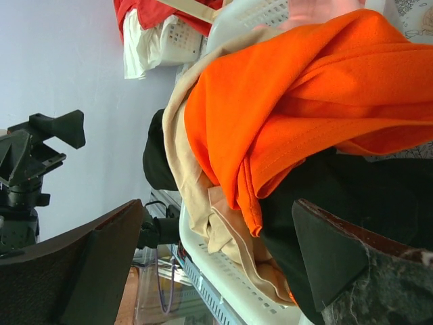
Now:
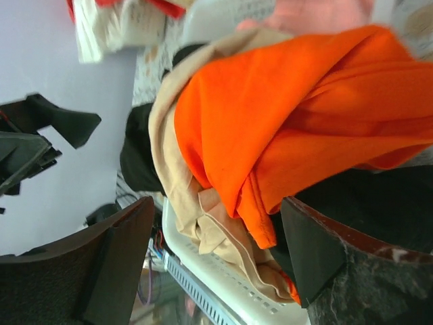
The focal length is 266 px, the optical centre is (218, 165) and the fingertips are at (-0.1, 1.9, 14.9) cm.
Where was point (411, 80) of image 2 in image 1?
[406, 61]
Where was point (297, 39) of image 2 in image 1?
[290, 31]
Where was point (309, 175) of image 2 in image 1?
[293, 154]
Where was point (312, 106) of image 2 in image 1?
[303, 92]
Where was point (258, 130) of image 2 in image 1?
[251, 116]
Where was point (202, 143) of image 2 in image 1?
[207, 134]
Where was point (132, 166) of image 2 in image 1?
[153, 163]
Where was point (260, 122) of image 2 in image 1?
[253, 109]
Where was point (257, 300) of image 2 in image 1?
[258, 301]
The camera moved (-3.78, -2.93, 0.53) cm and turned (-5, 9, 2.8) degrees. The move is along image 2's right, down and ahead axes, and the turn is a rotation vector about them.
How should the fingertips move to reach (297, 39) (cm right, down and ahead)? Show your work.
Same point in image 1: (290, 31)
Lens distortion: small
Without the rotation = (290, 31) rotated by (5, -9, -2.8) degrees = (242, 2)
Disparity in x = 242 - 297 = -55 px
Pixels from centre = 242 - 218 = 24 px
Depth = (focal length * move right - pixels from centre * move ahead) / disparity = (266 * (-3.78) - 24 * 0.53) / (-55) = (-1005.48 - 12.72) / (-55) = -1018.2 / (-55) = 18.5 cm
Right of the camera = (x - centre x) * depth / focal length = (297 - 218) * 18.5 / 266 = 5.5 cm
Down from the camera = (y - centre y) * depth / focal length = (39 - 165) * 18.5 / 266 = -8.8 cm
From the fingertips = (right, down, depth) - fingertips = (5.5, -8.8, 18.5) - (-0.1, 1.9, 14.9) = (5.6, -10.7, 3.6) cm
Between the fingers? no
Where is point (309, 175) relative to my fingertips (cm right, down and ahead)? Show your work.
Same point in image 1: (293, 154)
Lens distortion: small
Without the rotation = (293, 154) rotated by (5, -9, -2.8) degrees = (249, 129)
Disparity in x = 249 - 309 = -60 px
Pixels from centre = 249 - 218 = 31 px
Depth = (focal length * move right - pixels from centre * move ahead) / disparity = (266 * (-3.78) - 31 * 0.53) / (-60) = (-1005.48 - 16.43) / (-60) = -1021.91 / (-60) = 17.0 cm
Right of the camera = (x - centre x) * depth / focal length = (309 - 218) * 17.0 / 266 = 5.8 cm
Down from the camera = (y - centre y) * depth / focal length = (175 - 165) * 17.0 / 266 = 0.6 cm
From the fingertips = (right, down, depth) - fingertips = (5.8, 0.6, 17.0) - (-0.1, 1.9, 14.9) = (5.9, -1.3, 2.1) cm
Between the fingers? no
